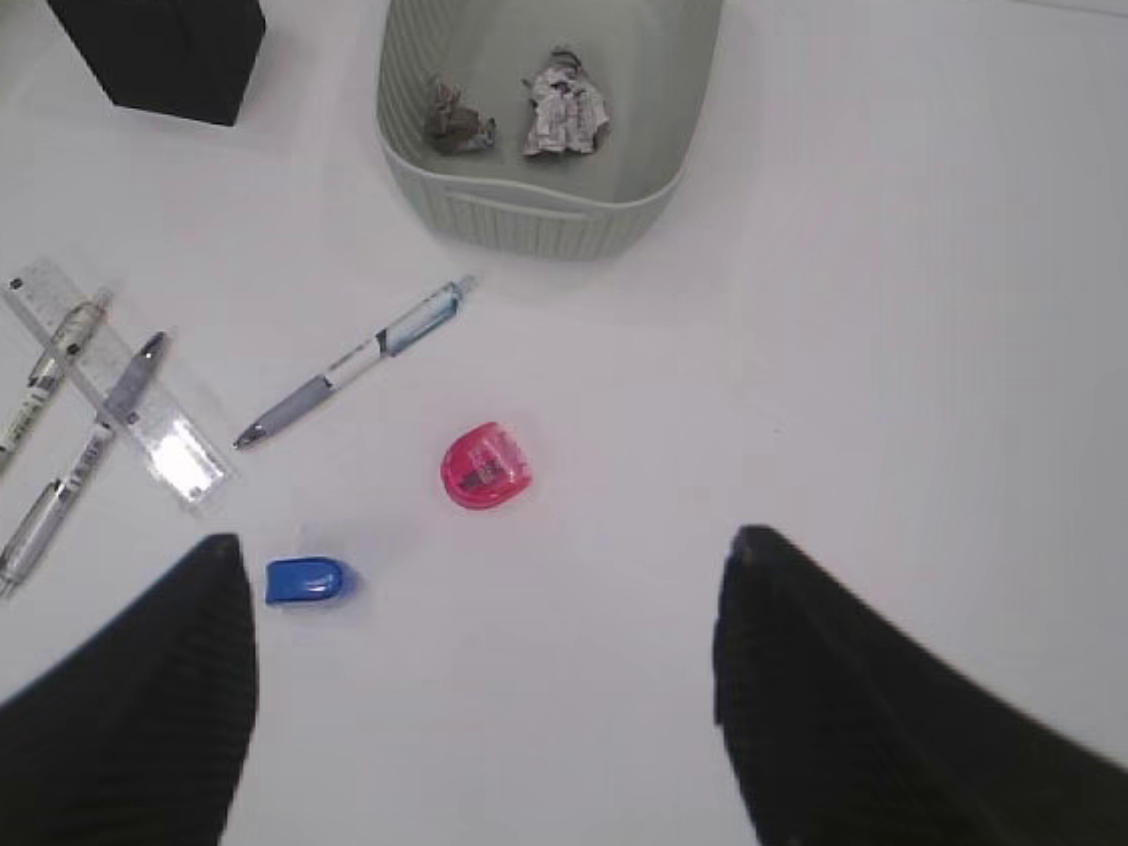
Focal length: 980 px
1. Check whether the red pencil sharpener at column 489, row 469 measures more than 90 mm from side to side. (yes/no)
No.
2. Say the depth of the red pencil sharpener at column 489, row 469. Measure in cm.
About 48.0 cm.
